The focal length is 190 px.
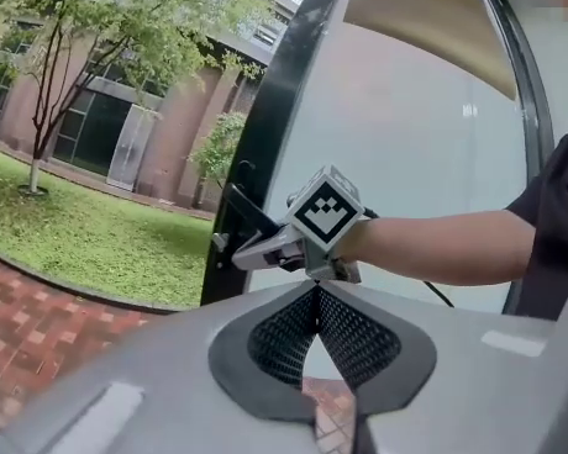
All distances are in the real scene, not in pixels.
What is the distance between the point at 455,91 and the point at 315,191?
75.7 centimetres

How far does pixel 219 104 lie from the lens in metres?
5.118

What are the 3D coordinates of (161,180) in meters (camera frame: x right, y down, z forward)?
(-3.865, -1.307, 5.287)

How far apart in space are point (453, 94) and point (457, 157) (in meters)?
0.259

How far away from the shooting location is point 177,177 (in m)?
5.393

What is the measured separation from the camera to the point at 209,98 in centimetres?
510.4

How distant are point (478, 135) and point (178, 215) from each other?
5.197m

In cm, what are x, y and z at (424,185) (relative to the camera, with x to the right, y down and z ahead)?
(44.5, -12.0, 48.3)

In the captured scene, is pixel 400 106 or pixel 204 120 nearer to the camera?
pixel 400 106

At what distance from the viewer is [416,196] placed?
1.638ft

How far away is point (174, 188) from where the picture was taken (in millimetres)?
5446

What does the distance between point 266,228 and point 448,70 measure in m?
0.863

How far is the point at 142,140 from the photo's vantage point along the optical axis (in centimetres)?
484.7

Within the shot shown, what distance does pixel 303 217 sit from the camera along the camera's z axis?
0.668 feet

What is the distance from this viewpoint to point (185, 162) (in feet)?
17.647

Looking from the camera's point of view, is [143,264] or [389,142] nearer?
[389,142]

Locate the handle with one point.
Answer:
(248, 206)

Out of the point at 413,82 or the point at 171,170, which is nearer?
the point at 413,82
